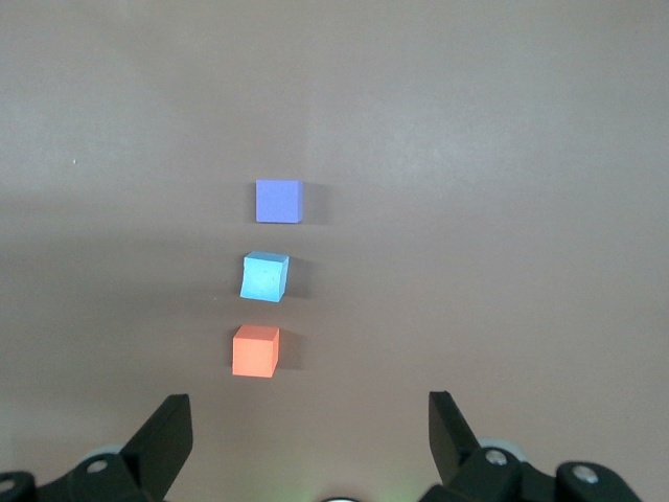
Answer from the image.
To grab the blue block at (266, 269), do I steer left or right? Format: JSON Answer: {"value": "left"}
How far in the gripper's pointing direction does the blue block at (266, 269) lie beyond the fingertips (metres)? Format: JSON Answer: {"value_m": 0.436}
